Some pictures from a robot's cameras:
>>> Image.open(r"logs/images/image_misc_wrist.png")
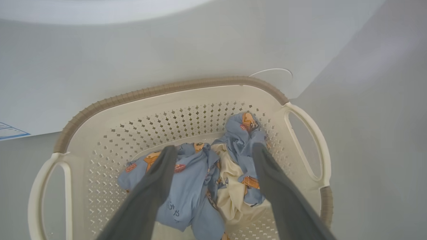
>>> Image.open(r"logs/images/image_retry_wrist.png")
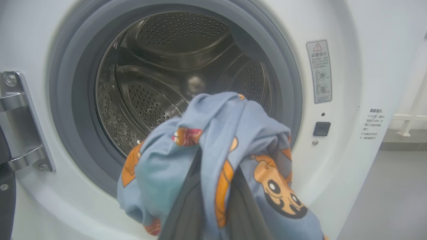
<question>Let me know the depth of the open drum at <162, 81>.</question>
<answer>0.561 meters.</answer>
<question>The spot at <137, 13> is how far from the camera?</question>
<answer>0.205 meters.</answer>
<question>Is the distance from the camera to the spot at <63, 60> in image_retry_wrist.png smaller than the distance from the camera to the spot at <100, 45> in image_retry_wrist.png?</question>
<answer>Yes.</answer>
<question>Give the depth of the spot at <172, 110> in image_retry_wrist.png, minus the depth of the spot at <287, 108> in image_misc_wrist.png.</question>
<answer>0.360 meters.</answer>
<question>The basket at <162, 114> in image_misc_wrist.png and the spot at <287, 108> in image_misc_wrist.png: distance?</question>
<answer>0.179 meters.</answer>
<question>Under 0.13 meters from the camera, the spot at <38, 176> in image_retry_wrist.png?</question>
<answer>No.</answer>
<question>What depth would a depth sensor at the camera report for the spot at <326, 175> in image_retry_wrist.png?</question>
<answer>0.259 meters.</answer>
